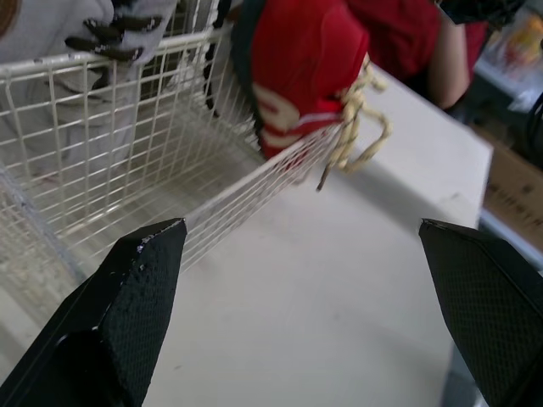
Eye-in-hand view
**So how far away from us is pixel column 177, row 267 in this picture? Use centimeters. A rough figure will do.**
9

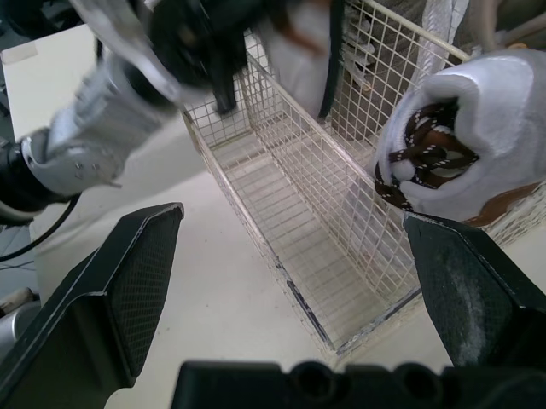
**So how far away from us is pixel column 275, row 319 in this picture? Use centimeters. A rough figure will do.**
28

